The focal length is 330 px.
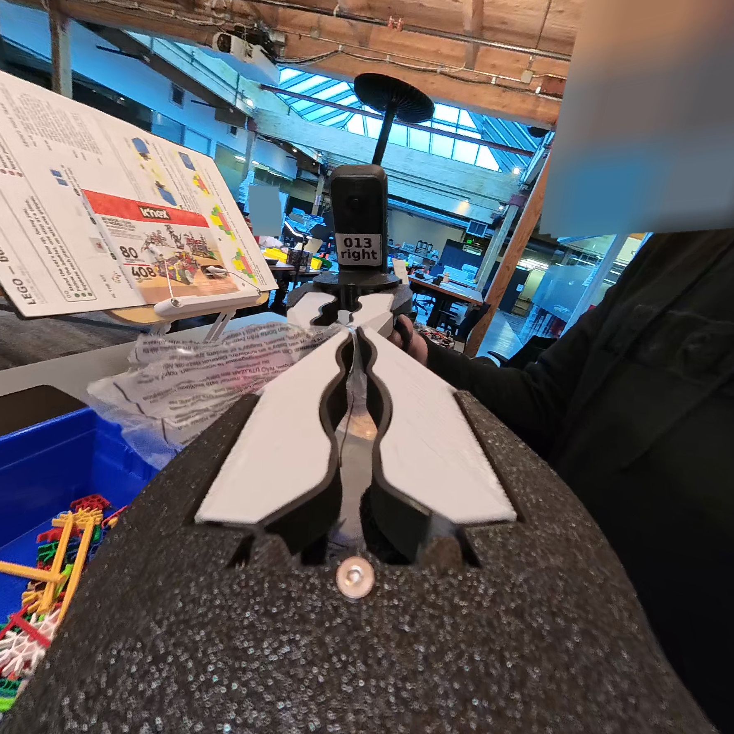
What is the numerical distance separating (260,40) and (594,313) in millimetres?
5131

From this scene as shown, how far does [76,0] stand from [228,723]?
8087 millimetres

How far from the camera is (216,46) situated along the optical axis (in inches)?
142.57

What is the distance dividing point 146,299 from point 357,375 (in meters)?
0.383

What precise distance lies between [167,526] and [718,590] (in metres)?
0.288

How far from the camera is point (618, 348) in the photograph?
321 millimetres

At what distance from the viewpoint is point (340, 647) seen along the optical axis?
1.75 inches

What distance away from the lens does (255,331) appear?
0.504 ft

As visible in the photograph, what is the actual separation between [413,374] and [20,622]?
32.8 cm

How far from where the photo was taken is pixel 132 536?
0.060m

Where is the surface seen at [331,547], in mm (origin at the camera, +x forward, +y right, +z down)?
(378, -41, 205)

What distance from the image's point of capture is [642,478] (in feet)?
0.829

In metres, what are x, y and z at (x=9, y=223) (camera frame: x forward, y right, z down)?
(0.308, -0.337, -0.135)

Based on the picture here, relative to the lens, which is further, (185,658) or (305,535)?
(305,535)

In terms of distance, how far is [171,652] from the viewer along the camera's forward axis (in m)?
0.044

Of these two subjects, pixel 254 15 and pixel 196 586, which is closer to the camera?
pixel 196 586

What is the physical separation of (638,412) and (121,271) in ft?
1.799

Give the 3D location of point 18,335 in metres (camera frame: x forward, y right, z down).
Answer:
(2.190, -2.333, -0.207)

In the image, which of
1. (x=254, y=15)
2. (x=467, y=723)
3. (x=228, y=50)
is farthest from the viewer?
(x=254, y=15)

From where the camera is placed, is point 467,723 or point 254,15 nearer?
point 467,723

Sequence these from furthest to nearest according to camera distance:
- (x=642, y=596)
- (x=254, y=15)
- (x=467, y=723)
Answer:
(x=254, y=15), (x=642, y=596), (x=467, y=723)

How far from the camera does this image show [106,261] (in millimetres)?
378

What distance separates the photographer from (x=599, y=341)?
35.5 cm
